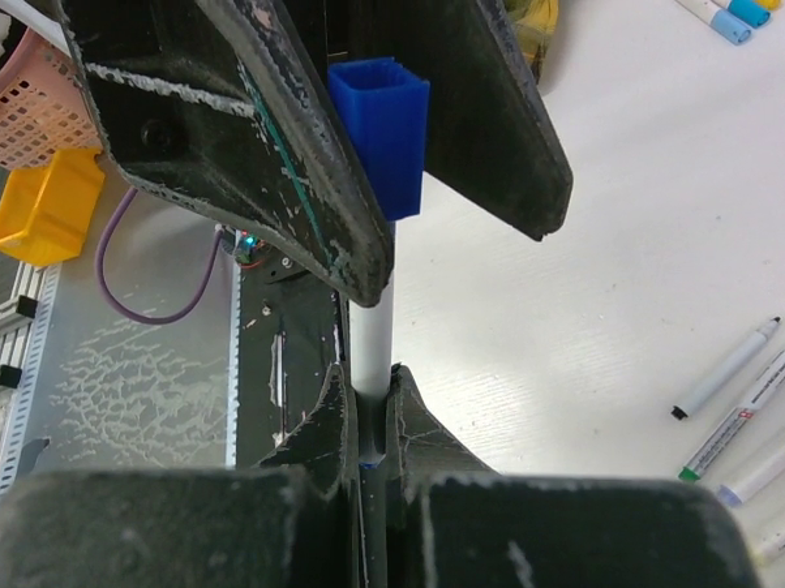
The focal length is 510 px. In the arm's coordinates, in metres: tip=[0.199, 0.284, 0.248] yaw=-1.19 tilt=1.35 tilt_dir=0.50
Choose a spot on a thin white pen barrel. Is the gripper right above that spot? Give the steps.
Thin white pen barrel: at (777, 455)
Spot straight below the gripper: (534, 470)
Gap right in the picture ≈ 0.136 m
Gap up in the picture ≈ -0.001 m
Picture right, in the arm's axes = (cos(yaw), sin(yaw)) = (cos(-1.19), sin(-1.19)) = (0.372, -0.928)
Picture up, in the arm's axes = (-sin(yaw), cos(yaw)) = (0.928, 0.372)
Move = gap right · picture right + gap up · picture up = 0.136 · (0.372, -0.928) + (-0.001) · (0.928, 0.372) = (0.050, -0.127) m
Goal = tip + move = (0.199, 0.284) + (0.050, -0.127) = (0.249, 0.157) m
Length of the move = √(0.050² + (-0.127)²) = 0.136 m
Lined up (within 0.02 m)? 0.136 ≥ 0.02, so no
